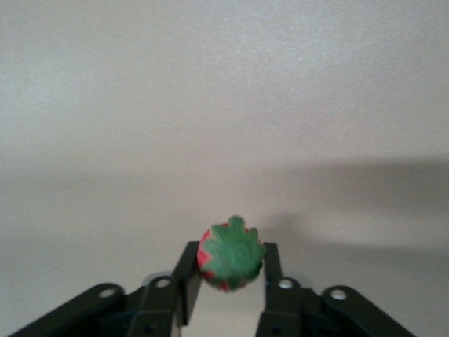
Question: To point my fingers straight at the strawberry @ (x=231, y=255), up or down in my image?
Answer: up

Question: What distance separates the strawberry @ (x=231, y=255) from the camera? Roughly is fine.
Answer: 14 cm

